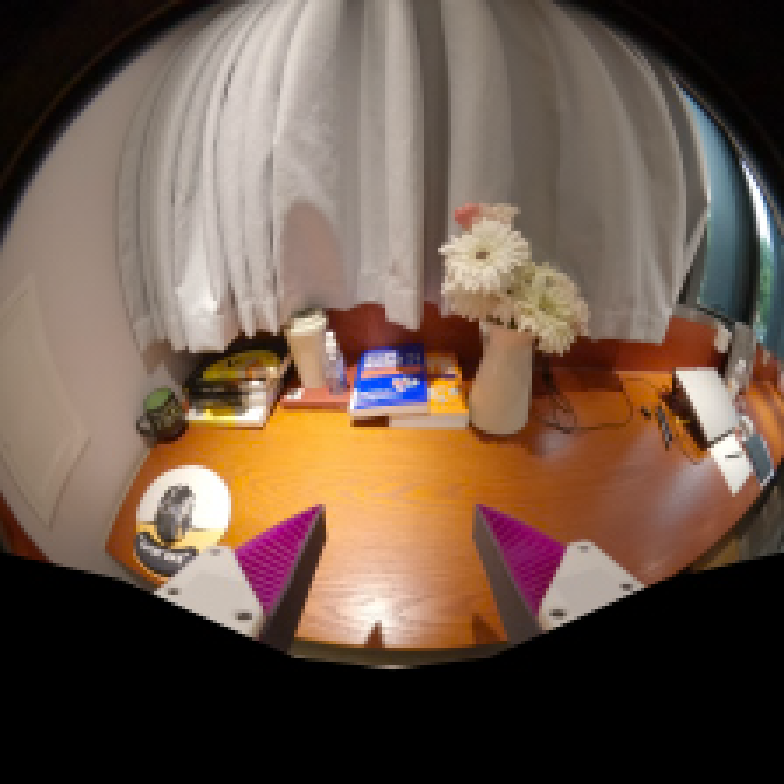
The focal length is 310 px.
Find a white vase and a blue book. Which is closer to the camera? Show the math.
White vase: pixel (498, 400), depth ≈ 52.0 cm
Blue book: pixel (390, 383), depth ≈ 60.7 cm
Depths: 52.0 < 60.7
Closer: white vase
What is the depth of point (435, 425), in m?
0.574
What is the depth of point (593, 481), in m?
0.445
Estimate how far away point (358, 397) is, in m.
0.588
